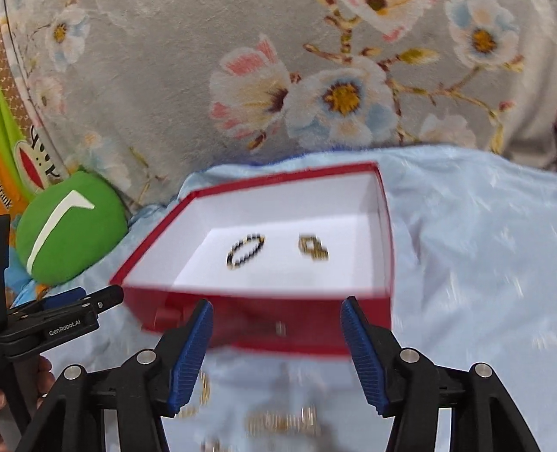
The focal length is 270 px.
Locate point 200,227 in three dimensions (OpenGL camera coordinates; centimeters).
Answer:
(-14.6, -0.2, -48.7)

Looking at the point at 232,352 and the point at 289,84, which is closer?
the point at 232,352

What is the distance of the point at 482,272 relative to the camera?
0.245m

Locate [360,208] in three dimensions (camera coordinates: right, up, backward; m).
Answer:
(0.130, 0.028, -0.410)

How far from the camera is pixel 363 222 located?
15.62 inches

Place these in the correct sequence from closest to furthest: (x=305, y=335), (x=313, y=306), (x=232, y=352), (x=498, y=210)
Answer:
1. (x=313, y=306)
2. (x=305, y=335)
3. (x=232, y=352)
4. (x=498, y=210)

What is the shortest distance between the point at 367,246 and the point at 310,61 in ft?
1.070

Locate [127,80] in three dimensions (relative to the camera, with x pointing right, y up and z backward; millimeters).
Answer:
(-315, 311, -435)

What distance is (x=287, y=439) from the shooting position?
6.79 inches

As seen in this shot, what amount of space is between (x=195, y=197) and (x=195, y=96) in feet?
0.671

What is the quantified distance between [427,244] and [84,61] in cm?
74.0

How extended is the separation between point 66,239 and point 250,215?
1.606 ft

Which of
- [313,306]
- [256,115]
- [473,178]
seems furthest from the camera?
[256,115]

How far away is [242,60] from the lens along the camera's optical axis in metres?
0.408

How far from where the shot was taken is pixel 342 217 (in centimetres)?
42.4

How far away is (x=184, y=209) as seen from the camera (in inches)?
17.72

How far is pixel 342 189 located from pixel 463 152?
282 mm

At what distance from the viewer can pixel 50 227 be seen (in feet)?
1.656

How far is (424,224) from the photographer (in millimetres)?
333

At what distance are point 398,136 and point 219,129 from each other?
36.7 cm

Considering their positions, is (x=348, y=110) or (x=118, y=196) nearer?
(x=348, y=110)

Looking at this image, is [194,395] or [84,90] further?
[84,90]

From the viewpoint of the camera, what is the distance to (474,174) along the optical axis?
0.366 m
